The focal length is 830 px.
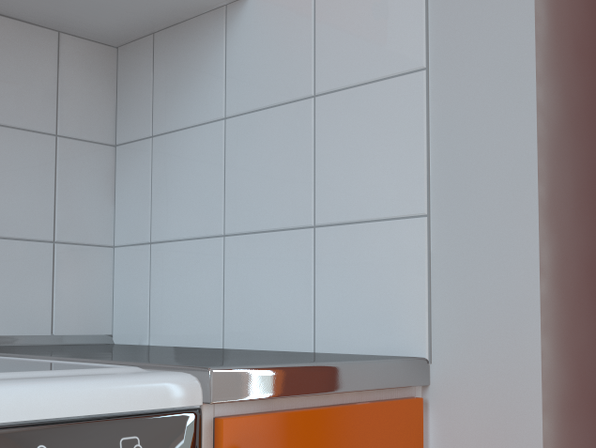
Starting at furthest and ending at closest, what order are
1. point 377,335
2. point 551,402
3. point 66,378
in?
point 377,335 > point 551,402 > point 66,378

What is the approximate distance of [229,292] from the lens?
128cm

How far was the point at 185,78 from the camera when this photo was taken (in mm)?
1396

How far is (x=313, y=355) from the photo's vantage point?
1.06m

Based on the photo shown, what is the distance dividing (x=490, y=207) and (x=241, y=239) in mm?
416

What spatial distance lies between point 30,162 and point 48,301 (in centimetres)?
24

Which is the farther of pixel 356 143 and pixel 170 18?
pixel 170 18

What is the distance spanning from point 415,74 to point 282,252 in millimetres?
316

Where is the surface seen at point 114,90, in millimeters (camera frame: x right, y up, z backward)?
(-340, 246, -1530)

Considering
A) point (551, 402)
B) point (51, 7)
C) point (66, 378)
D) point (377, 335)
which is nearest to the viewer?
point (66, 378)

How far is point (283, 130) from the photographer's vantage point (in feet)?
4.04

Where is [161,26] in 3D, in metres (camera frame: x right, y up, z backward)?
(-0.24, 0.34, -1.44)

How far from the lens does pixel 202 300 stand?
1321 mm

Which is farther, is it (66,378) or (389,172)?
(389,172)

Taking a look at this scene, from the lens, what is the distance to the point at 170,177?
1.40 meters

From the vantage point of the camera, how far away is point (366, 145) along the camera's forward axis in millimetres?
1125

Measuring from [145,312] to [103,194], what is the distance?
236 millimetres

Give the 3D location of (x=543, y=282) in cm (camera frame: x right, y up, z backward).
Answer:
(28, -7, -96)

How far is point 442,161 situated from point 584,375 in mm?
309

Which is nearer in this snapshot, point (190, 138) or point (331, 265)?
point (331, 265)

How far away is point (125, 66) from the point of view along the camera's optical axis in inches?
59.7

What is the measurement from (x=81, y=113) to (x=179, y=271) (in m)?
0.35

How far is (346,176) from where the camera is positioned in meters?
1.14
